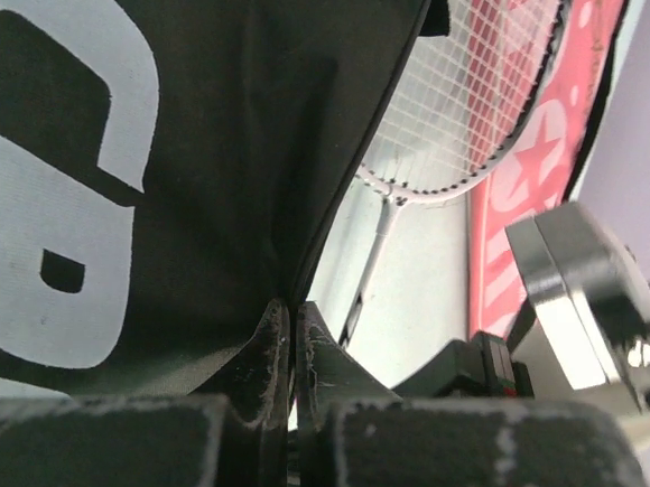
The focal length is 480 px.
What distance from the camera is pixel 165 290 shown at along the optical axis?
0.481 ft

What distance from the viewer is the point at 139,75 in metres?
0.133

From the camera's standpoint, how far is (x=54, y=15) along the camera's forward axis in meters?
0.114

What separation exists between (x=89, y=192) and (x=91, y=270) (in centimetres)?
2.2

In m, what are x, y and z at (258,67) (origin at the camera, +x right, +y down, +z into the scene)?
(-0.022, -0.058, 0.159)

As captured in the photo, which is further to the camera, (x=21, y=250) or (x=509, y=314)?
(x=509, y=314)

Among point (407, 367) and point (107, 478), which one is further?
point (407, 367)

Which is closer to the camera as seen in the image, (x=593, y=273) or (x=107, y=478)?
(x=107, y=478)

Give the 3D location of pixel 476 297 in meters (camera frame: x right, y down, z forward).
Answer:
(0.144, 0.052, 0.466)

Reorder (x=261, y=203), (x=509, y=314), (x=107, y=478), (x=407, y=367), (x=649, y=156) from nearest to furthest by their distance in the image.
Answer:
(x=107, y=478) → (x=261, y=203) → (x=407, y=367) → (x=509, y=314) → (x=649, y=156)

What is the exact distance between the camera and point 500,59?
13.07 inches

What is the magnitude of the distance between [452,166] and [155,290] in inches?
10.77

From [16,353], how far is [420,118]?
0.263m

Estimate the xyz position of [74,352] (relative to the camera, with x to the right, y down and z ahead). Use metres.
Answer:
(-0.070, 0.030, 0.129)

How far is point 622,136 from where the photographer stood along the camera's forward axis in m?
0.664

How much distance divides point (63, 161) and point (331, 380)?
0.090m

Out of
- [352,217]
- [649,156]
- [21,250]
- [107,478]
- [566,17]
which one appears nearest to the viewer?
[107,478]

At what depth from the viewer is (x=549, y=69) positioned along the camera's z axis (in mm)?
339

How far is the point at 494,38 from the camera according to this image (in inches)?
12.67

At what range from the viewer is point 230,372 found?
0.089 metres

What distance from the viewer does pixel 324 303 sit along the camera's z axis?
307mm

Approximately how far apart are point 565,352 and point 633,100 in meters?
0.660

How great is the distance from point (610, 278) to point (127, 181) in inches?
5.12
